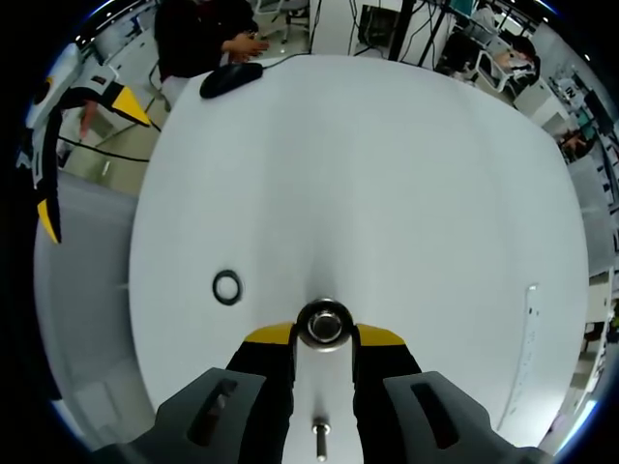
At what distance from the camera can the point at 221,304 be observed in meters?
0.179

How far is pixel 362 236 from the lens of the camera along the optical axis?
0.638 ft

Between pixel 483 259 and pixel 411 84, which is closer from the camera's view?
pixel 483 259

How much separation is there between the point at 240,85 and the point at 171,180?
181 mm

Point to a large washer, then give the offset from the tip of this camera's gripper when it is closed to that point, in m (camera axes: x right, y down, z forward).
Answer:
(217,295), offset (-0.103, -0.004, 0.055)

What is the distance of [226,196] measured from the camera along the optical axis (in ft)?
0.667

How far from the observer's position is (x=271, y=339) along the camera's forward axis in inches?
3.20

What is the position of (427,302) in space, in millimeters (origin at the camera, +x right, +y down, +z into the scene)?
(112, 67, 180)

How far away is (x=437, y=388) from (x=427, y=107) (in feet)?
1.134

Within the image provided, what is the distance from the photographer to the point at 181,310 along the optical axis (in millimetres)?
175

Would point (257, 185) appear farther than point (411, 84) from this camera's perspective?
No

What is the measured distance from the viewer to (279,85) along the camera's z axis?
244 mm

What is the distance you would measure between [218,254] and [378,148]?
0.697 ft

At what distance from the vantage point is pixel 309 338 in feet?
0.384

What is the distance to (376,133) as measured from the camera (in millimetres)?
223

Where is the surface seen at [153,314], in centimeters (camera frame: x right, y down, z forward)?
(-19.4, 9.3, 17.2)

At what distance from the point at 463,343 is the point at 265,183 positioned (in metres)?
0.289

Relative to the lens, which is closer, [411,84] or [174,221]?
[174,221]
